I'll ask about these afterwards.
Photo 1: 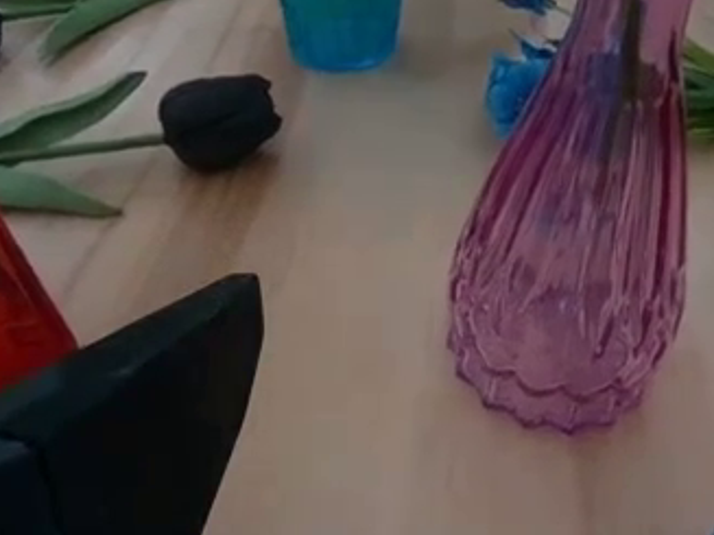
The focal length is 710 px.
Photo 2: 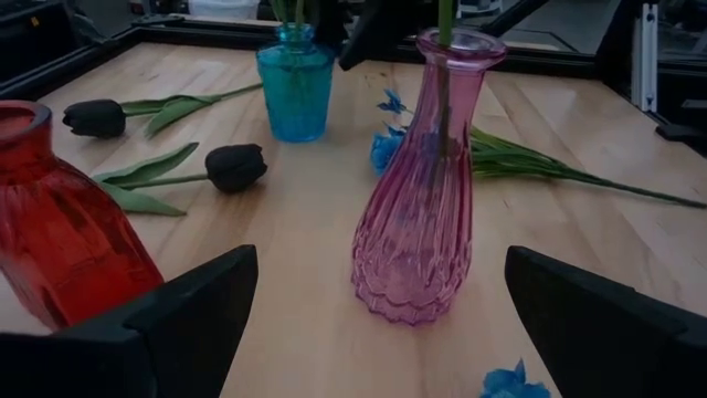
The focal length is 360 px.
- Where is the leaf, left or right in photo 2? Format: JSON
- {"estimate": "left"}
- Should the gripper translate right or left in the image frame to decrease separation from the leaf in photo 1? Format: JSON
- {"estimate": "left"}
